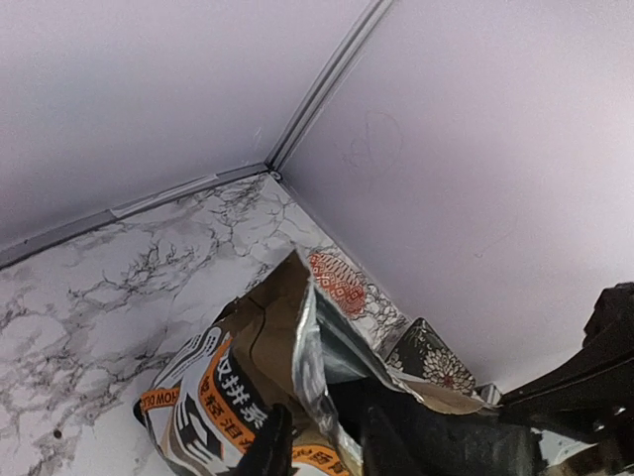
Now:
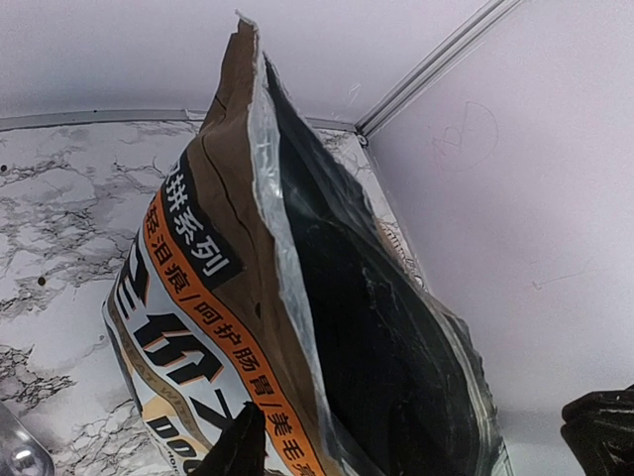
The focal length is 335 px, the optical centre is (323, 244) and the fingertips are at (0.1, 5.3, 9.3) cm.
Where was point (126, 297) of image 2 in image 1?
[200, 452]
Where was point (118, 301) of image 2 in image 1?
[190, 453]
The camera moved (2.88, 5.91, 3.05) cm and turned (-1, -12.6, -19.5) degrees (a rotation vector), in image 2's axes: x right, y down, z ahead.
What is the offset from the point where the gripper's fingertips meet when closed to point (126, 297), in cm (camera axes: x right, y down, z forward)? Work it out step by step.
In image 1: (200, 452)
Lens distortion: too large to triangulate
Depth ~ 14.4 cm
Right of the camera ~ -9.7 cm
Down from the camera ~ 2.6 cm
Offset = (right, down, depth) - fingertips = (-9.7, 2.6, 14.4) - (0.1, 5.3, 9.3) = (-9.8, -2.7, 5.1) cm
Would closing now pinch that exact spot? no
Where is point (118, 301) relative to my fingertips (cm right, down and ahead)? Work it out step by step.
In image 1: (190, 453)
Lens distortion: too large to triangulate
Depth ~ 15.1 cm
Right of the camera ~ -10.7 cm
Down from the camera ~ 3.0 cm
Offset = (right, down, depth) - fingertips = (-10.7, 3.0, 15.1) - (0.1, 5.3, 9.3) = (-10.8, -2.3, 5.8) cm
Would closing now pinch that exact spot? no
